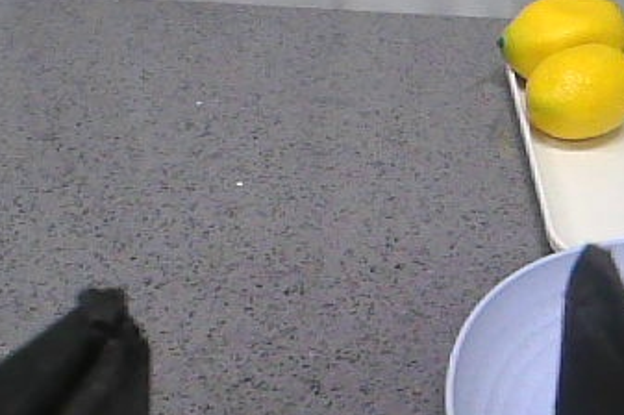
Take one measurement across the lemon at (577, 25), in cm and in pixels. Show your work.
Real span ≈ 7.9 cm
Endpoints: (501, 46), (622, 13)
Span in the image = √((622 − 501)² + (46 − 13)²) = 125 px
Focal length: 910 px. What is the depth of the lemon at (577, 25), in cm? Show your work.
Distance from the camera = focal length × real span / span in the image = 910 × 7.9 / 125 = 57.5 cm
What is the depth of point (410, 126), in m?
0.566
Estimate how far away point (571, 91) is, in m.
0.526
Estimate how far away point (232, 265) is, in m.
0.438
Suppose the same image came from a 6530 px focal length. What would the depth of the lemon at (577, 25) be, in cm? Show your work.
Distance from the camera = focal length × real span / span in the image = 6530 × 7.9 / 125 = 412.7 cm
